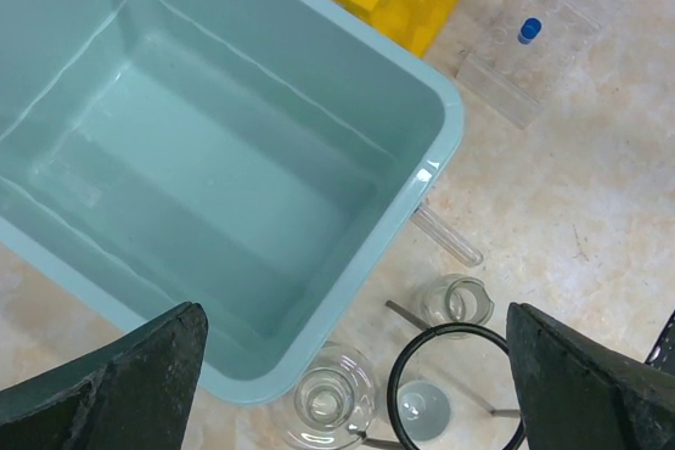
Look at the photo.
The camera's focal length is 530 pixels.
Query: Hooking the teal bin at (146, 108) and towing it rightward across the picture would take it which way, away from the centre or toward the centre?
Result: toward the centre
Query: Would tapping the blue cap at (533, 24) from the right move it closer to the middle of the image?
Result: yes
